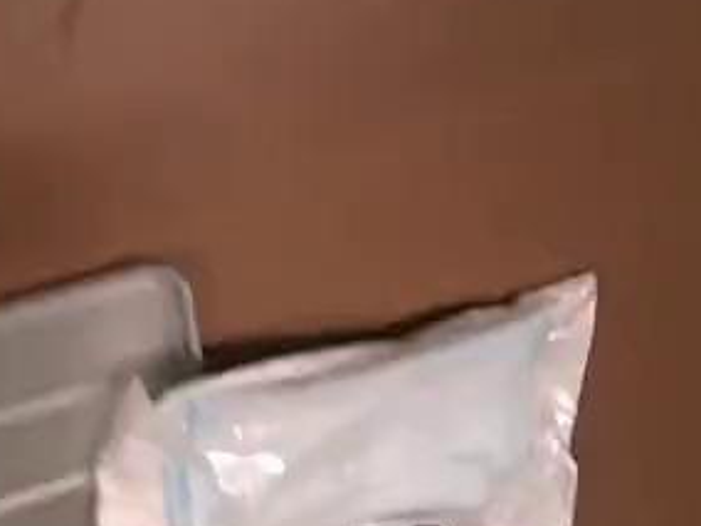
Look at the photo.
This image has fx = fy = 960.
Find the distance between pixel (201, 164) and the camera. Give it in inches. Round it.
14
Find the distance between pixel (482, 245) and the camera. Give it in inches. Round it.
17
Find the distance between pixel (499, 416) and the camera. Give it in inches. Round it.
18
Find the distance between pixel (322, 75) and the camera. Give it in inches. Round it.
14
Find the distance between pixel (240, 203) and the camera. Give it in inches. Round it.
15
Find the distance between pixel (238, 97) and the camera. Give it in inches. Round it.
14
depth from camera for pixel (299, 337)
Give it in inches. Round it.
17
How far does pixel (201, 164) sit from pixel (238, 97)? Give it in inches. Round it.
1
